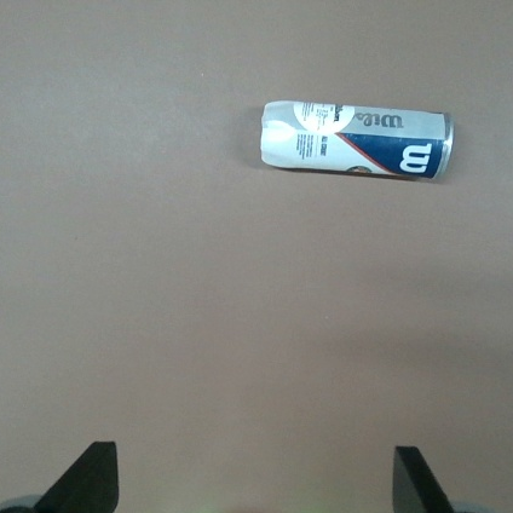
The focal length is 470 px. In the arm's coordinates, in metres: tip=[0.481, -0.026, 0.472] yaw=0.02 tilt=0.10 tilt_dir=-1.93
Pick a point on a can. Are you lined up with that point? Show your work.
Can: pixel (307, 136)
Where the gripper would land: (291, 276)
Error right in the image ~ 0.023 m
Error up in the image ~ 0.171 m
Image right, in the arm's axes = (cos(yaw), sin(yaw)) = (cos(0.02), sin(0.02)) = (1.000, 0.020)
Image up, in the arm's axes = (-sin(yaw), cos(yaw)) = (-0.020, 1.000)
Move = error right * image right + error up * image up = 0.023 * (1.000, 0.020) + 0.171 * (-0.020, 1.000) = (0.020, 0.171) m
Goal = tip + move = (0.481, -0.026) + (0.020, 0.171) = (0.501, 0.145) m
Distance to move = sqrt(0.020**2 + 0.171**2) = 0.172 m
Lined up (within 0.02 m)? 0.172 >= 0.02, so no
